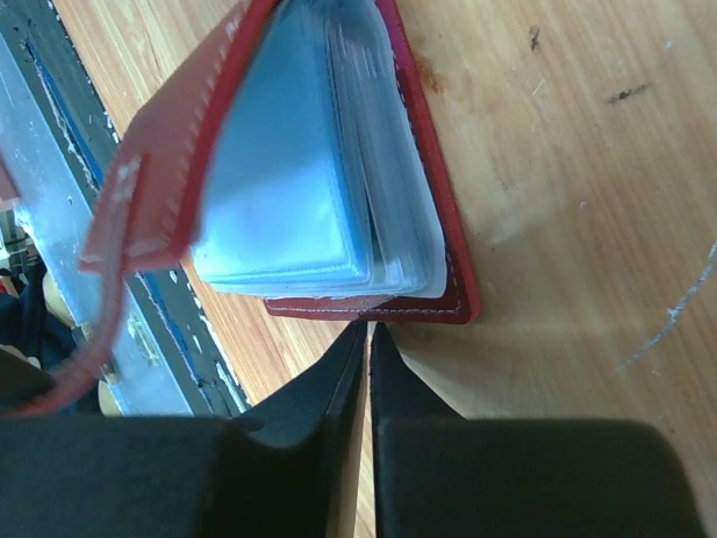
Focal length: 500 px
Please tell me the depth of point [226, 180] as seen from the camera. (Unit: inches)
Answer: About 5.2in.
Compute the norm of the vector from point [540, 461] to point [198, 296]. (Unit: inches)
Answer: About 10.1in.
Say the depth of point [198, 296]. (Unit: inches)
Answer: About 10.6in.
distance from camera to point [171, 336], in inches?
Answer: About 13.1in.
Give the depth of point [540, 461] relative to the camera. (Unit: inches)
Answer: About 1.2in.
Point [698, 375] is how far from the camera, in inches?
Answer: About 3.2in.
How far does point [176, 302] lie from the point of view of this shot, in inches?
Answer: About 12.2in.
